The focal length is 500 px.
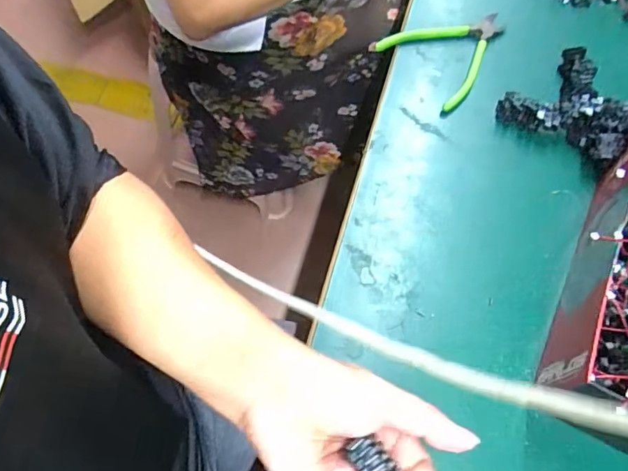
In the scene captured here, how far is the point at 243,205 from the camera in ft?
4.01

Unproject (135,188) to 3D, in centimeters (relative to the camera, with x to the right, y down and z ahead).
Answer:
(-13.9, -3.7, 38.4)

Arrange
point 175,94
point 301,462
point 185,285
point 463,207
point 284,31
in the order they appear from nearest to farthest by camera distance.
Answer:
1. point 301,462
2. point 185,285
3. point 463,207
4. point 284,31
5. point 175,94

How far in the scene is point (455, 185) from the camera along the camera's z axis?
1.591ft

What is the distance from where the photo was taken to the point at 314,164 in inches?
42.15

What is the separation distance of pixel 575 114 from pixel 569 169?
5.1cm

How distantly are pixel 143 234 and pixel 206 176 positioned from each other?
0.79 m

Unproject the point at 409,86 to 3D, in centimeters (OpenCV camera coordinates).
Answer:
(10.1, -15.8, 53.7)

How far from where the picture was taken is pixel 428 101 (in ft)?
1.71

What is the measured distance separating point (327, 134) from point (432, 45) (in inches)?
17.09

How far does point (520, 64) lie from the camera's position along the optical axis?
1.769 ft

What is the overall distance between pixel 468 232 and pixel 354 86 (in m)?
0.48

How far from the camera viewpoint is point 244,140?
102.1cm

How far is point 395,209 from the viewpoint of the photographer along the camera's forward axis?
464mm

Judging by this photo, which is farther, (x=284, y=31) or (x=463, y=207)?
(x=284, y=31)

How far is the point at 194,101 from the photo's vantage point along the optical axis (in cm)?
94.4

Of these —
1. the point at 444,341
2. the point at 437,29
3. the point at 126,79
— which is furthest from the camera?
the point at 126,79

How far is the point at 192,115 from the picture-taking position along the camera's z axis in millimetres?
979

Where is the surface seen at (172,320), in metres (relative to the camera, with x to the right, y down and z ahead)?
(-0.093, 0.056, 0.325)

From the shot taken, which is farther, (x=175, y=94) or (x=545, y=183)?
(x=175, y=94)

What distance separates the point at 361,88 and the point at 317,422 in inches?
26.93

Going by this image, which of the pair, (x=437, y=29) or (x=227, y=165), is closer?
(x=437, y=29)

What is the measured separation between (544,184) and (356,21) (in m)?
0.43
